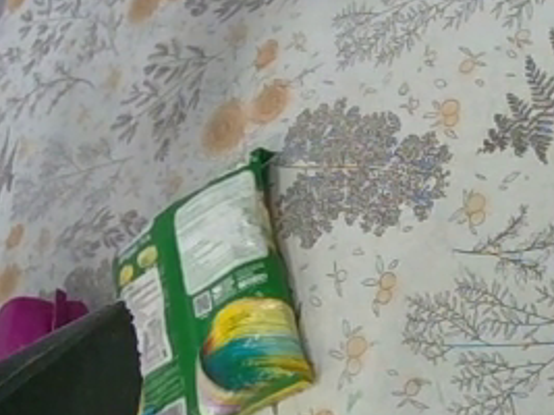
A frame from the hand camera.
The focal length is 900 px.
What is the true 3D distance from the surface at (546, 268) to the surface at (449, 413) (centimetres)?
8.0cm.
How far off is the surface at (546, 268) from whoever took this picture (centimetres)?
38.9cm.
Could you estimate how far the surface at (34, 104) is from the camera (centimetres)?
78.9cm.
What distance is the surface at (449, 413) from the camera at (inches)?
15.8in.
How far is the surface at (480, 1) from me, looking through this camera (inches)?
18.6in.
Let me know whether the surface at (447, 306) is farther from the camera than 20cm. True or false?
True.
